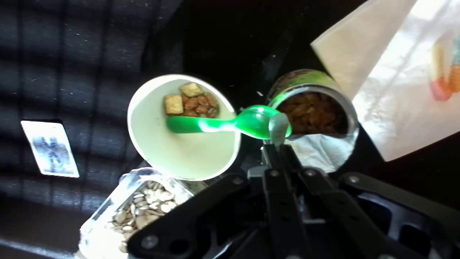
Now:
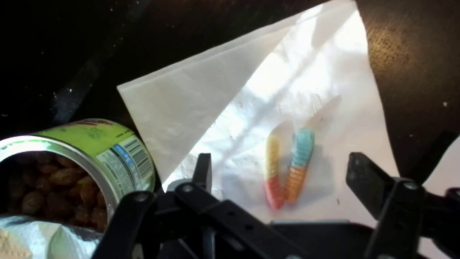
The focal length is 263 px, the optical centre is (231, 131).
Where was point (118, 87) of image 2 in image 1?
[311, 43]
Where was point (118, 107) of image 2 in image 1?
[310, 58]
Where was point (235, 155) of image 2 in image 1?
[406, 68]
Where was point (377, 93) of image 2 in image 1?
out of view
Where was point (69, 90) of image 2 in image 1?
[273, 55]
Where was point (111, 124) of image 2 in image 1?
[312, 70]
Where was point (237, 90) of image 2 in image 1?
[403, 19]
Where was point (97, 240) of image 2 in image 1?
[348, 137]
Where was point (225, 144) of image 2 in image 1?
[396, 62]
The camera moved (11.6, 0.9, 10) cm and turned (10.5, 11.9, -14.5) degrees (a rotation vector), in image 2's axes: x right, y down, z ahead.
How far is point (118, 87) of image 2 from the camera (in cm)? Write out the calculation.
Same point in image 1: (311, 43)
Lens distortion: small
With the camera's turn undone = (311, 43) rotated by (-10.5, -11.9, 14.5) degrees = (265, 111)
Disparity in x = 265 - 118 = 147 px
Pixels from centre = 265 - 231 = 34 px
Depth = (focal length · move right - pixels from centre · move ahead) / disparity = (263 · 11.6 - 34 · 10) / 147 = (3050.8 - 340) / 147 = 2710.8 / 147 = 18.4 cm
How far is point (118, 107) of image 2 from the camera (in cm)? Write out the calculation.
Same point in image 1: (310, 58)
Lens distortion: small
With the camera's turn undone = (310, 58) rotated by (-10.5, -11.9, 14.5) degrees = (261, 123)
Disparity in x = 261 - 118 = 143 px
Pixels from centre = 261 - 231 = 30 px
Depth = (focal length · move right - pixels from centre · move ahead) / disparity = (263 · 11.6 - 30 · 10) / 143 = (3050.8 - 300) / 143 = 2750.8 / 143 = 19.2 cm
